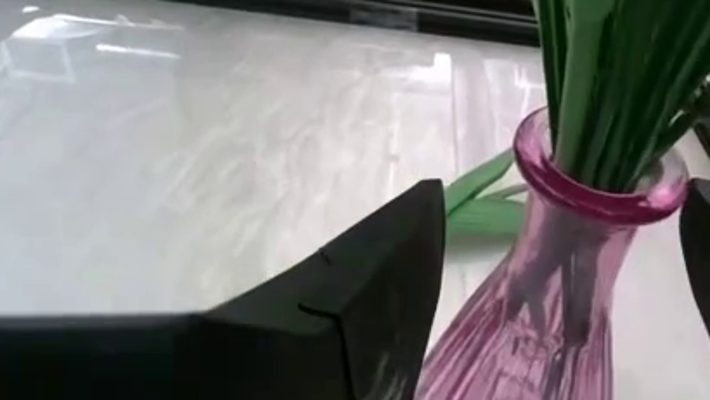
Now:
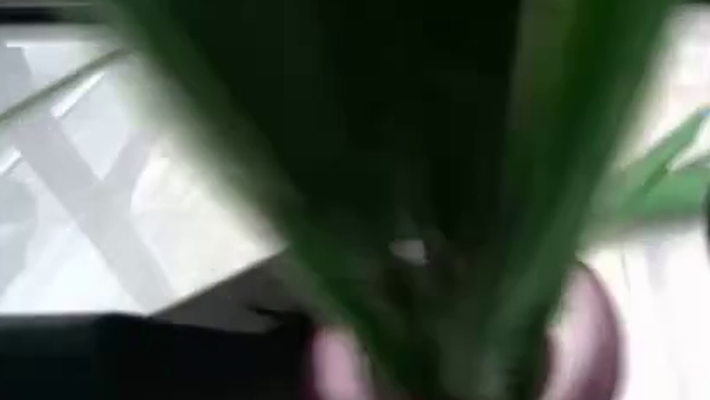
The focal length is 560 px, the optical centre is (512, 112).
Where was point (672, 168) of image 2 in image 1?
[478, 197]
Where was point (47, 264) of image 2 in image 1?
out of view
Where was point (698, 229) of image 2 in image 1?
[494, 254]
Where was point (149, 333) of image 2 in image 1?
on the gripper
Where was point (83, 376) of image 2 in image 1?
on the gripper
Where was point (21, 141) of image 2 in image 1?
out of view
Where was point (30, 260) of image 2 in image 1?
out of view
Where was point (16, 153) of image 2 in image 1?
out of view
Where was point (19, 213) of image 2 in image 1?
out of view
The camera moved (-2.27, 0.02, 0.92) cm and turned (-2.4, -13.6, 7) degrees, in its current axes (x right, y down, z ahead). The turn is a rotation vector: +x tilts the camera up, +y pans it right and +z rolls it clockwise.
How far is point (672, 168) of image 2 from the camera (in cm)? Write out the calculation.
Same point in image 1: (478, 197)
Lens distortion: small
Without the rotation = (478, 197) rotated by (2.4, 13.6, -7) degrees = (621, 170)
Disparity in x = 621 - 672 = -51 px
Pixels from centre = 621 - 512 = 109 px
Depth = (focal length * move right - pixels from centre * move ahead) / disparity = (560 * (-2.27) - 109 * 0.92) / (-51) = (-1271.2 - 100.28) / (-51) = -1371.48 / (-51) = 26.9 cm
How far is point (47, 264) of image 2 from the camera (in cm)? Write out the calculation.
Same point in image 1: out of view, so can't triangulate
Depth by eye: about 25.6 cm
